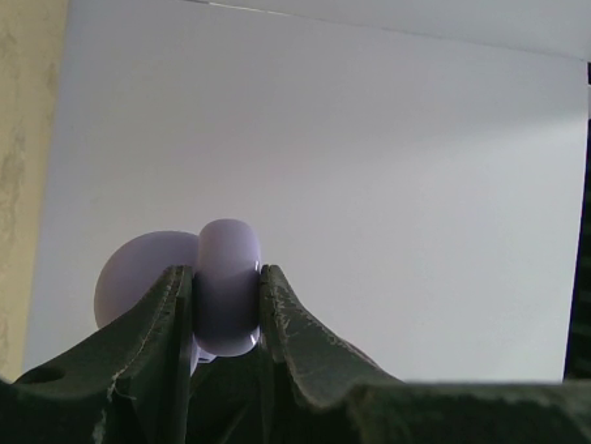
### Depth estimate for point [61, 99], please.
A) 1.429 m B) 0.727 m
B

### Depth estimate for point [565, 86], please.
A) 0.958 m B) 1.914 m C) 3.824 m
A

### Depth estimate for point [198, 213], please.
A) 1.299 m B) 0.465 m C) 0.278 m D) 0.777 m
D

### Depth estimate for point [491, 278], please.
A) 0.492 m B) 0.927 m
B

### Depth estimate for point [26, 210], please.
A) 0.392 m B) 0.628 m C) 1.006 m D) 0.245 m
B

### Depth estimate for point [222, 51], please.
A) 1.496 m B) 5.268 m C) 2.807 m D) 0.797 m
D

